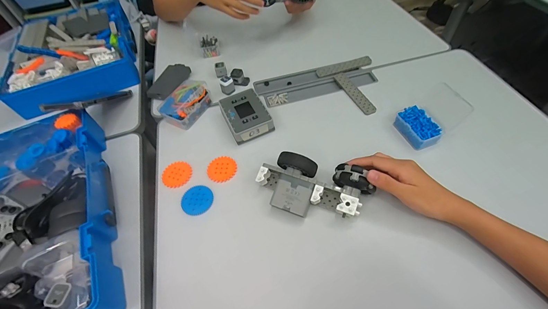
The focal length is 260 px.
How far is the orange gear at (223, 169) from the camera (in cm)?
44.9
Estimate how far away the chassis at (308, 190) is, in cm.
37.9
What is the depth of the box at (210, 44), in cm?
66.3
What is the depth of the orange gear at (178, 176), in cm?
44.8
